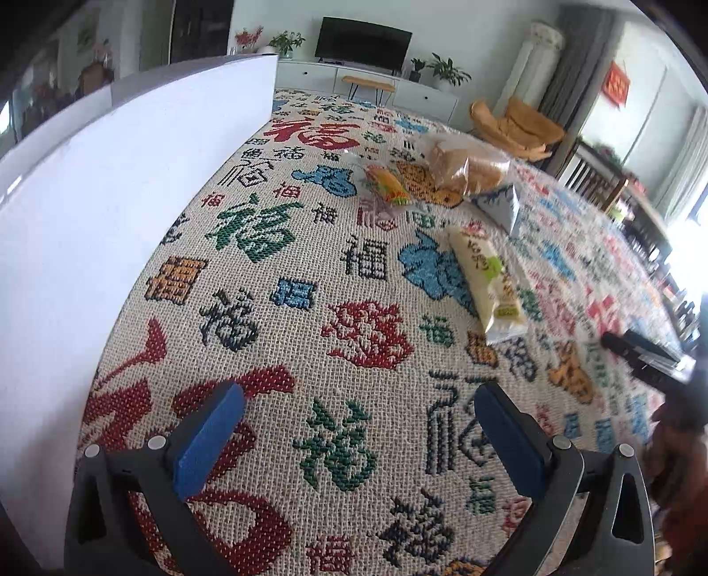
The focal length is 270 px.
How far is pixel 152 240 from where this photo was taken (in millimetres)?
136

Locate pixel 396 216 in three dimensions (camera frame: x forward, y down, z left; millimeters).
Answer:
(213, -73, -32)

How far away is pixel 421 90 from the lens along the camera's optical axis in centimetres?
194.7

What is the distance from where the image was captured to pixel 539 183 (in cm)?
42.6

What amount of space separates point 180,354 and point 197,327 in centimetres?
1.7

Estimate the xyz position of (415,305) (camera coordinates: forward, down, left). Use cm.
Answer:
(16.2, 0.0, -3.5)

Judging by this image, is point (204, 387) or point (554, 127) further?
point (554, 127)

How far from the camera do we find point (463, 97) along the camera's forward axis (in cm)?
196.6

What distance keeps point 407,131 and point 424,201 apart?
0.224 meters

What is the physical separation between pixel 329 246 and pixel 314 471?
0.436 ft

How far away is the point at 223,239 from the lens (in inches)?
6.33

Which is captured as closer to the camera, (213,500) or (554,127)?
(213,500)

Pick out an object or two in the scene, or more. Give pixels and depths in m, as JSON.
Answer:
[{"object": "patterned tablecloth", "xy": [310, 337], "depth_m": 0.135}]

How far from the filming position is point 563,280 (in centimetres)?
22.7

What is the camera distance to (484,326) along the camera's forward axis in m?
0.156

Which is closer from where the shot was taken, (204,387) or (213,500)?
(213,500)

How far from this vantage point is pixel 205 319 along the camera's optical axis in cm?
12.6

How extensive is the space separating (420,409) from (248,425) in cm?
8.1
